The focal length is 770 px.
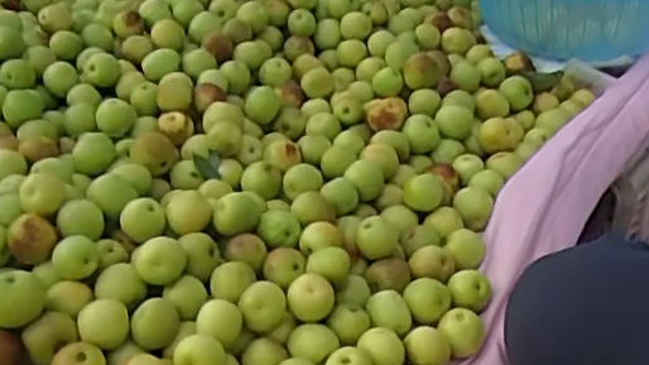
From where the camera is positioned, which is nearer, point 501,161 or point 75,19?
point 501,161

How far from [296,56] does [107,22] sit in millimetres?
207

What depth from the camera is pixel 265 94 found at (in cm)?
74.6

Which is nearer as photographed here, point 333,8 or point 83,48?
point 83,48

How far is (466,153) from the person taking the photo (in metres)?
0.742

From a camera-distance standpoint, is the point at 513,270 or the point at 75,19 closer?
the point at 513,270

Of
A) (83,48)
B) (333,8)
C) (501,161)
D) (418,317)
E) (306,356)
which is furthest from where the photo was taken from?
(333,8)

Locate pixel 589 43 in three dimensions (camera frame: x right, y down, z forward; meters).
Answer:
(0.297, -0.156, 0.858)

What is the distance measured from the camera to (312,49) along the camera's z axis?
0.851 meters

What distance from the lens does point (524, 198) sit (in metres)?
0.659

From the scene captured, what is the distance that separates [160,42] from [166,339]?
392mm

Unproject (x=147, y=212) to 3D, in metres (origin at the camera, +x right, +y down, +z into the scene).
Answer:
(-0.130, 0.022, 0.565)

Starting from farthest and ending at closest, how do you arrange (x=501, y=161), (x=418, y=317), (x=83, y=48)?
(x=83, y=48) → (x=501, y=161) → (x=418, y=317)

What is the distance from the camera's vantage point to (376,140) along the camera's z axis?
0.694 m

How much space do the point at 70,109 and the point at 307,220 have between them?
0.877 feet

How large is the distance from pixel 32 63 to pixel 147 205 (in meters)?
0.264

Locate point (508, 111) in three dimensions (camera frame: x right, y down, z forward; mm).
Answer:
(190, -73, 791)

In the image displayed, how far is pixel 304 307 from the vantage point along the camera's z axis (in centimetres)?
52.6

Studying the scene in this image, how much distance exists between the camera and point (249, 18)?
2.751 feet

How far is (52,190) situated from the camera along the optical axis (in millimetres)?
555

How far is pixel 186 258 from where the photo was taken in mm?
545

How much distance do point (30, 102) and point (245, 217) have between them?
252 millimetres

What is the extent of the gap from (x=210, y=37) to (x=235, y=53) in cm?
3.9
